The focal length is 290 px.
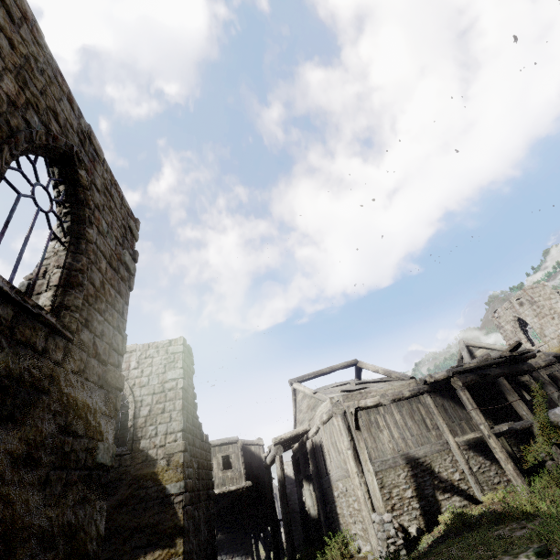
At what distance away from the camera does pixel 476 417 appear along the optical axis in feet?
40.1

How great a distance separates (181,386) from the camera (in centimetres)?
1254

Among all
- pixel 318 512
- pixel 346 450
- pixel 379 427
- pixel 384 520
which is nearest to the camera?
pixel 384 520

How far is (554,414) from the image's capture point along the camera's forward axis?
3284mm

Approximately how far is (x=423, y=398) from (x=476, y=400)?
2.76 meters

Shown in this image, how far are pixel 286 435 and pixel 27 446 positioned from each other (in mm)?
15656

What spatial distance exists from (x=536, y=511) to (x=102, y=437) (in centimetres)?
1227

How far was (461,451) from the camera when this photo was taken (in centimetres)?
1323

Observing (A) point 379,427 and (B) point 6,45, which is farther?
(A) point 379,427

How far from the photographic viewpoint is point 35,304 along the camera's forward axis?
148 inches

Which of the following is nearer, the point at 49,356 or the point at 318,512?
the point at 49,356

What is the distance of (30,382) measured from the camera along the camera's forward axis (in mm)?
3508

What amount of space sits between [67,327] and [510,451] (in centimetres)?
1798

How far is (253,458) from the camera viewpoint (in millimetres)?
23468

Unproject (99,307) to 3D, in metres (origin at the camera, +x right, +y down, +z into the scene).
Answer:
(-3.42, 0.53, 5.46)

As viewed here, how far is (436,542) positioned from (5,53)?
1586 centimetres

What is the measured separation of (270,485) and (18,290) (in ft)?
67.3

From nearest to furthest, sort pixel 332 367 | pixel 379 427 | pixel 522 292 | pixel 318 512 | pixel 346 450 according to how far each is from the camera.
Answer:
pixel 346 450
pixel 379 427
pixel 318 512
pixel 332 367
pixel 522 292

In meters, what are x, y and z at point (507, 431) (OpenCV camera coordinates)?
(9.16, 6.11, 11.94)

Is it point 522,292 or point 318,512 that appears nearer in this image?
point 318,512

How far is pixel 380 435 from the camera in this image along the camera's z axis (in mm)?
13168

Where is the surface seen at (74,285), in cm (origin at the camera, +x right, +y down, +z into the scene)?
(-336, 10, 471)

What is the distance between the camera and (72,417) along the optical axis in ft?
13.8
